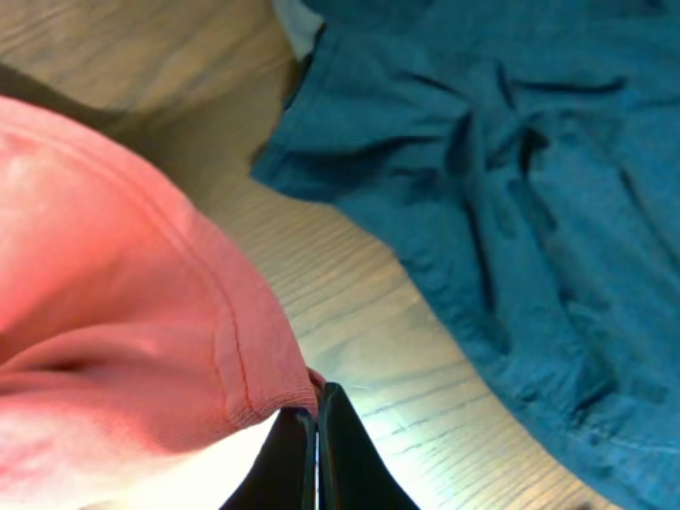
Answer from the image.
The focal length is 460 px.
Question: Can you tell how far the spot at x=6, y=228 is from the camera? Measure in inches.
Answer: Depth: 9.5 in.

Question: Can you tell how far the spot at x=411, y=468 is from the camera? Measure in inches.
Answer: Depth: 12.9 in.

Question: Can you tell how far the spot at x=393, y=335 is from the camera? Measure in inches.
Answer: Depth: 12.5 in.

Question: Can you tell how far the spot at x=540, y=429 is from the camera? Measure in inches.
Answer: Depth: 11.9 in.

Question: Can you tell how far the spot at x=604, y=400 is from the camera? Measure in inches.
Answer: Depth: 11.5 in.

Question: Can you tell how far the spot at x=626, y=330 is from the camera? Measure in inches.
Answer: Depth: 10.9 in.

